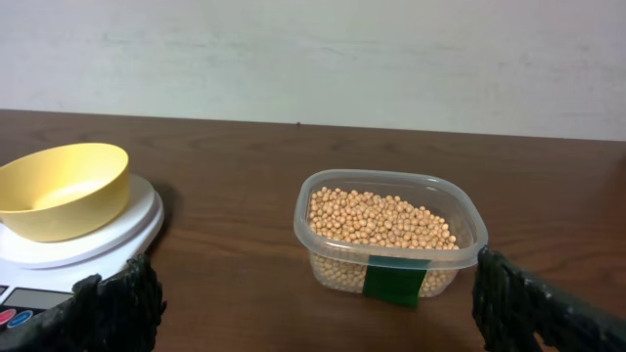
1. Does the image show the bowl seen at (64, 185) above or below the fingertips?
Above.
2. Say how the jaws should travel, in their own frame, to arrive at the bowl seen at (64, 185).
Left: 0.262 m; down: 0.078 m; forward: 0.224 m.
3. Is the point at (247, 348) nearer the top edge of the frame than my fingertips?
No.
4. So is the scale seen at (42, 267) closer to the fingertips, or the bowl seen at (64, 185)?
The scale.
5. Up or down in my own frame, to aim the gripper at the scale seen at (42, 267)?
Down.
